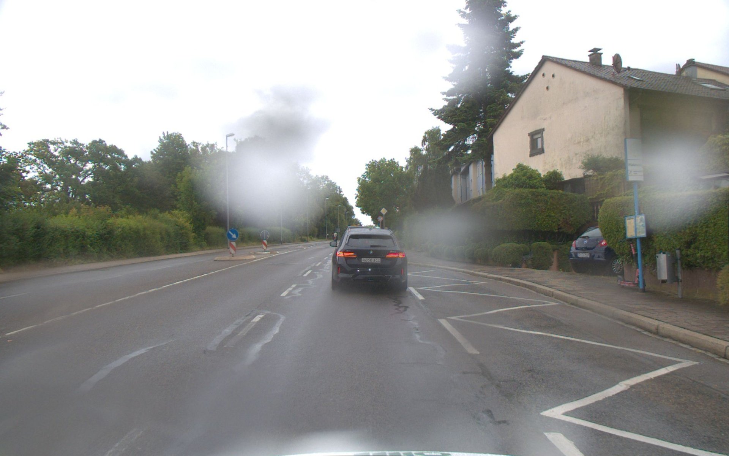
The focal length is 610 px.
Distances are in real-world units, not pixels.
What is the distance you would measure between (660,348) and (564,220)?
16826mm

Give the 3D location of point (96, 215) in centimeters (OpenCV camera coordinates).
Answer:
(-1568, -50, 3508)

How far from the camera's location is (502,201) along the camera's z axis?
2461 cm

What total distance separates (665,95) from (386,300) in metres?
18.6

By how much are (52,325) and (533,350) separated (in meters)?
7.38

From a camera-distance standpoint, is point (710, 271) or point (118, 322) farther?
point (710, 271)

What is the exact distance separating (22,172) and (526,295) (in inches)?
859

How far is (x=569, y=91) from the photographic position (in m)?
29.1

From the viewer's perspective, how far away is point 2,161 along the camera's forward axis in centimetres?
2572

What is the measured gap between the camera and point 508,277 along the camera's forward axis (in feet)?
60.3

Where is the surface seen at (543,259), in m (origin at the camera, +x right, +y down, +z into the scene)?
(6.72, 1.29, 23.75)

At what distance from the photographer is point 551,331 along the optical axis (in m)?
9.20

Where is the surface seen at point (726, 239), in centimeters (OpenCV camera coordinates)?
(639, 26, 1102)

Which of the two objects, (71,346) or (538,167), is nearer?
(71,346)

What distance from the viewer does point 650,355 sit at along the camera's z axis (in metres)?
7.53

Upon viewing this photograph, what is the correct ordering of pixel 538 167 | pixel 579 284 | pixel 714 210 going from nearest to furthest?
pixel 714 210 → pixel 579 284 → pixel 538 167

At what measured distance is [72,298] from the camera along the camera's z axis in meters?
13.4

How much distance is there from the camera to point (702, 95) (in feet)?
88.8

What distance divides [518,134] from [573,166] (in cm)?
461

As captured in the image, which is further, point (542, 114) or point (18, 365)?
point (542, 114)

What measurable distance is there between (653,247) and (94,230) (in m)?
27.7

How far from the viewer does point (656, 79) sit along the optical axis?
30433 millimetres

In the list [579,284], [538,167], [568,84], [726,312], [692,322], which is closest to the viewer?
[692,322]
